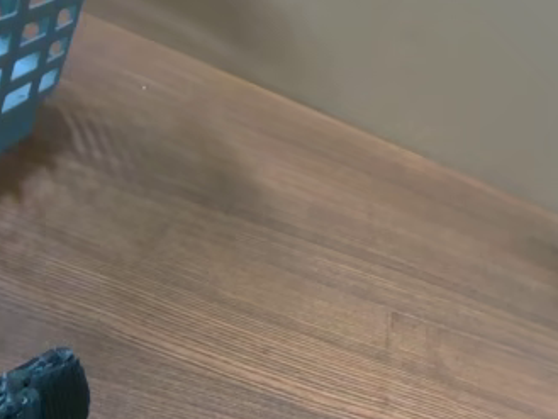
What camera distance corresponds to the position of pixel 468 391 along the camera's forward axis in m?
0.345

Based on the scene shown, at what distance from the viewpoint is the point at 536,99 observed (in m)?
0.562

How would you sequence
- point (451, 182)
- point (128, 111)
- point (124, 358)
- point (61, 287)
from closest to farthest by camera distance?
point (124, 358) → point (61, 287) → point (128, 111) → point (451, 182)

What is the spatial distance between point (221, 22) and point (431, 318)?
385 mm

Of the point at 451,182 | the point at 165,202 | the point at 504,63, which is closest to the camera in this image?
the point at 165,202

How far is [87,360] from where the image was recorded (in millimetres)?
285

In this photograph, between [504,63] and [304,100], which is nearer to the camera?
[504,63]

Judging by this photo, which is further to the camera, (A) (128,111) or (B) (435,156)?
(B) (435,156)

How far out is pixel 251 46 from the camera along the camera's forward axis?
60.3cm

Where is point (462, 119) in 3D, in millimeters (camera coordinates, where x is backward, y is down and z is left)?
(-592, -101, -206)

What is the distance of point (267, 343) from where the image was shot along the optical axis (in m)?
0.328

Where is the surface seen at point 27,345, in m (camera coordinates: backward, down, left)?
(-0.284, 0.063, 0.116)

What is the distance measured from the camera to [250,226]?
16.14 inches

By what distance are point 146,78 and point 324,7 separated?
0.629 ft

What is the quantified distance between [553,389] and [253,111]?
370mm

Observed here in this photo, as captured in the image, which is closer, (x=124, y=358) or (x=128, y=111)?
(x=124, y=358)

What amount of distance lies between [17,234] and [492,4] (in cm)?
46.1

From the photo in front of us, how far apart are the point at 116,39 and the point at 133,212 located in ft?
0.915

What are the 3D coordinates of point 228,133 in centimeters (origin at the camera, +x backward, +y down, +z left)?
(-51.1, -6.9, 4.4)

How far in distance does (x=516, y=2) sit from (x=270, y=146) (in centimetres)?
28.8

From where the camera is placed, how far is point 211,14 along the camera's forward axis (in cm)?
59.5

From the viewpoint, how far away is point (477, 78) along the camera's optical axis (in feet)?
1.856

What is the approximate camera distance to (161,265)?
1.154 ft
